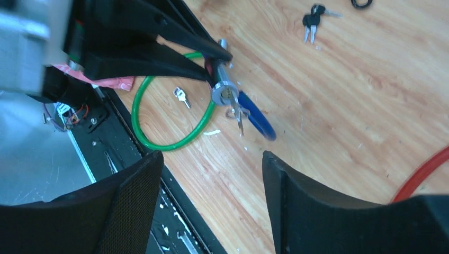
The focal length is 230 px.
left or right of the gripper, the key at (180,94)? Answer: Easy: left.
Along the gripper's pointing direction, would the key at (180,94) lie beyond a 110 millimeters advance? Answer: Yes
